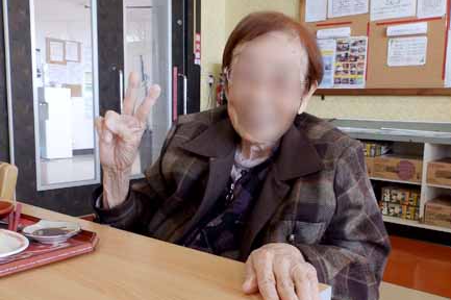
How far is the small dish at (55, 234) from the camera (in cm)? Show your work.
Edges: (22, 229), (79, 232)
True span ≈ 9.6 cm
Apparent span = √((79 − 22)² + (232 − 229)²) = 57 px
Focal length ≈ 430 px
Depth = focal length × true span / apparent span = 430 × 9.6 / 57 = 72.4 cm
